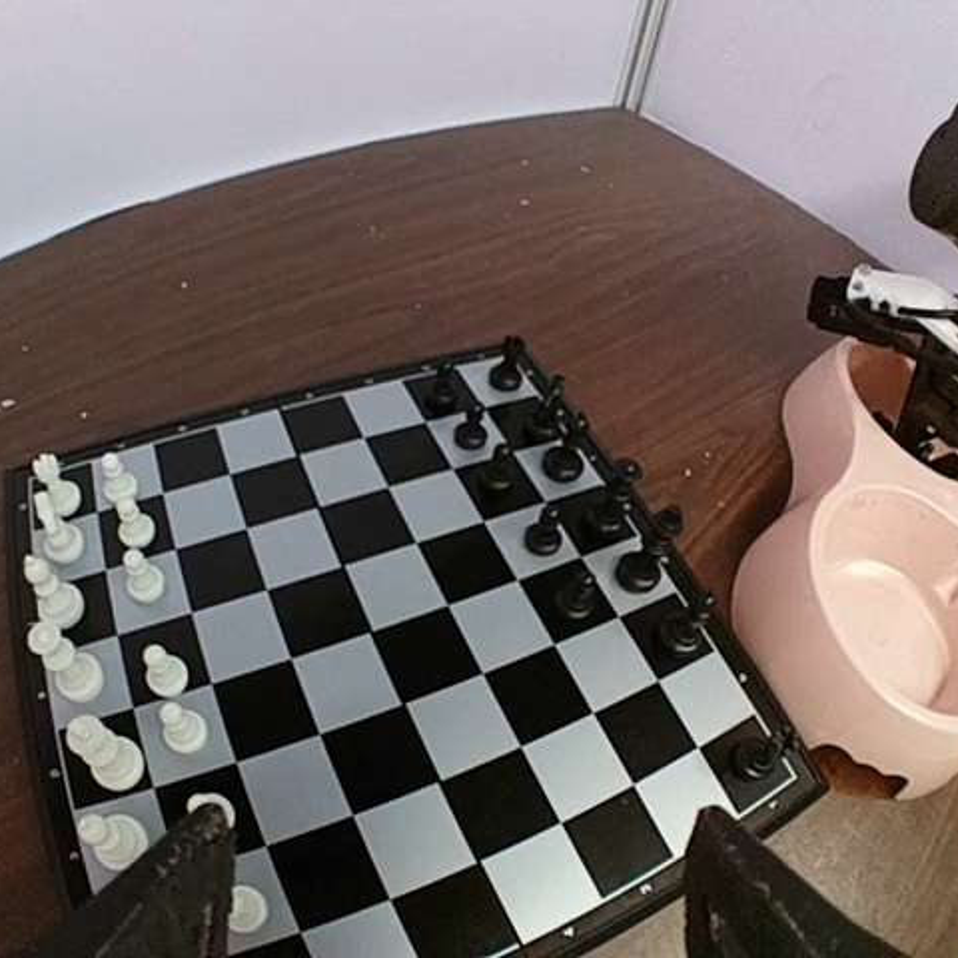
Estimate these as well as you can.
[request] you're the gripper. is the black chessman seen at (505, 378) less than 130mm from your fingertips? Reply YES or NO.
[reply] NO
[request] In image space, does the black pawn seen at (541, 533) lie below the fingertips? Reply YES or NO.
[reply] NO
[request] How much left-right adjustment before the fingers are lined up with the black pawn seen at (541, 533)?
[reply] 33mm right
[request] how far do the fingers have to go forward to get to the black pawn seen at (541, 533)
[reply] 187mm
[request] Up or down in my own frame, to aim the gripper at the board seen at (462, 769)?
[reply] down
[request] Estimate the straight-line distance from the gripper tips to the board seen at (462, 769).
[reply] 136mm
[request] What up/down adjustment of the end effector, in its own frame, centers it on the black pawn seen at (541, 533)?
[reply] 43mm down
